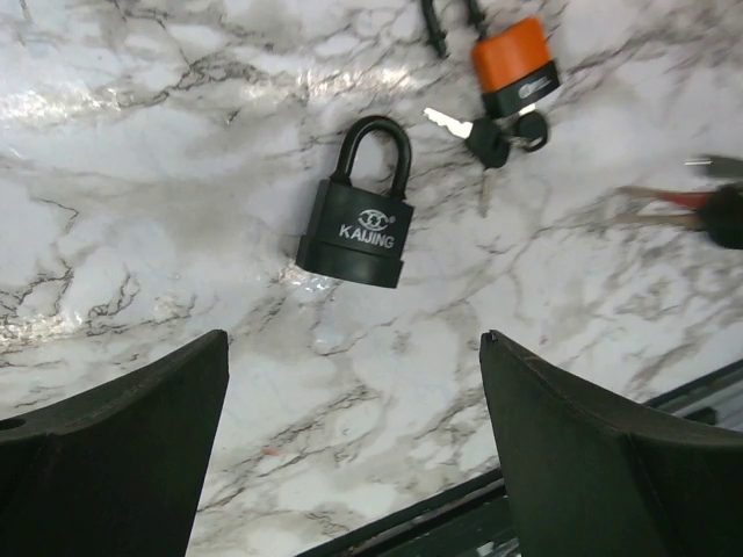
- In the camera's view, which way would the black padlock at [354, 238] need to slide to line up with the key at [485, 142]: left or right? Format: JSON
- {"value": "right"}
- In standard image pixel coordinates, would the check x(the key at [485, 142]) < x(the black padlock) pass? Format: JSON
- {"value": "no"}
